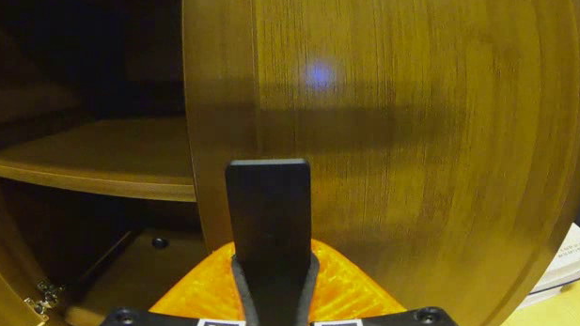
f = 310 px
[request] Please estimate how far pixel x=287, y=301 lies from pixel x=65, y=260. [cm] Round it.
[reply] The Euclidean distance from pixel x=287, y=301 to pixel x=65, y=260 measures 39 cm.
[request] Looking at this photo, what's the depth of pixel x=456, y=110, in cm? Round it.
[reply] The range from the camera to pixel x=456, y=110 is 13 cm.
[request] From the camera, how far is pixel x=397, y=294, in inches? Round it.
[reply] The z-distance from the camera to pixel x=397, y=294 is 7 in.
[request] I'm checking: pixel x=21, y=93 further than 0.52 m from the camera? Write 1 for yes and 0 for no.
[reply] 0
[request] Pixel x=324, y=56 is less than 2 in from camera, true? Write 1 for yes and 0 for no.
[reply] 0
